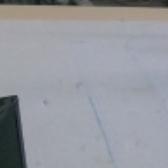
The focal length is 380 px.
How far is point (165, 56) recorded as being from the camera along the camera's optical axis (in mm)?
352

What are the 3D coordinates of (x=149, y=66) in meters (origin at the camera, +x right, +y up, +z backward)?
(0.060, 0.016, -0.336)

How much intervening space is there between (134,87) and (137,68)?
3.0 cm

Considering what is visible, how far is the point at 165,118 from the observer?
0.275 meters

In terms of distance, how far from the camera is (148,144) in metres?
0.252

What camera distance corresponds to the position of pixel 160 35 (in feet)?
1.275

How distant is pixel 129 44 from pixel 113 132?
132 mm

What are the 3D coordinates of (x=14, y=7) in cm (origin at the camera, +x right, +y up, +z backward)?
(-7.5, 8.7, -45.7)

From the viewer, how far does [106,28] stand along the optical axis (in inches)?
15.38

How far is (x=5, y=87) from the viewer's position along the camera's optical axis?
29.7 cm

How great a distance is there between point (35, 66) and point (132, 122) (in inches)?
3.91

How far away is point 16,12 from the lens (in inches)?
17.46

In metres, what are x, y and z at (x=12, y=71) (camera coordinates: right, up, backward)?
(-0.053, 0.009, -0.316)

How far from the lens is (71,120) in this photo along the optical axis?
10.60 inches

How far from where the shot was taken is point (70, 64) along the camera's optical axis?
329mm
